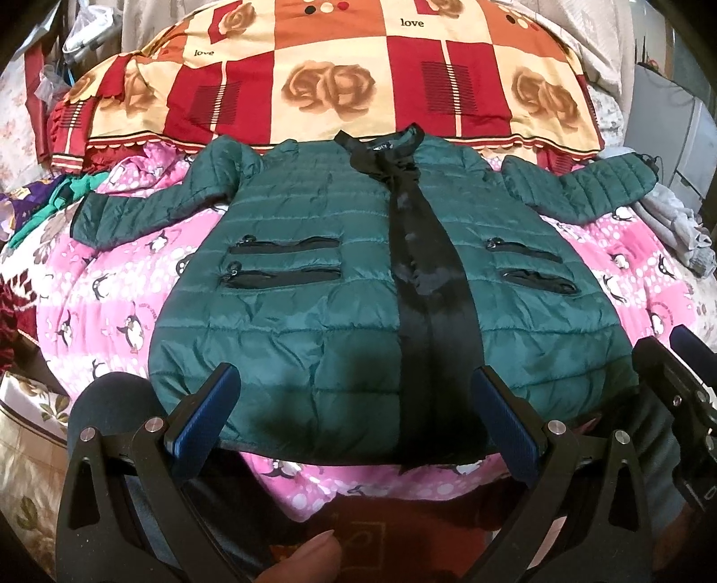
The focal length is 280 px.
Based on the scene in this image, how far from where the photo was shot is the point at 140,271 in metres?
0.273

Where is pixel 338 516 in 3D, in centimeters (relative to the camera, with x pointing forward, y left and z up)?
(43.6, 3.5, -46.2)

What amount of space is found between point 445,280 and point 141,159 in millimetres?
639

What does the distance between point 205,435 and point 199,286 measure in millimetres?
181

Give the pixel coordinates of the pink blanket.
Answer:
[112,296]

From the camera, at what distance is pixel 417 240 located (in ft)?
0.859

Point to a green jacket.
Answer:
[287,332]

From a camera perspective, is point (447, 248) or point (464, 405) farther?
point (447, 248)

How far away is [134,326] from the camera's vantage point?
230 millimetres

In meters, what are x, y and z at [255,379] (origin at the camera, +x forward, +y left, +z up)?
(0.180, 0.070, -0.060)

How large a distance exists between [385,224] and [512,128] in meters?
0.494

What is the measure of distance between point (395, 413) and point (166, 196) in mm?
469

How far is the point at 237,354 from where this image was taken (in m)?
0.187

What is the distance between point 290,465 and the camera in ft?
0.762

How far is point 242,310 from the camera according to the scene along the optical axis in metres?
0.209

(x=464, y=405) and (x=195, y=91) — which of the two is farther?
(x=195, y=91)

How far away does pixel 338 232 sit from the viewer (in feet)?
0.870

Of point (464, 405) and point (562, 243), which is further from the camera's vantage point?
point (562, 243)

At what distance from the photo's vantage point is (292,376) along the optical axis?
18.2 centimetres
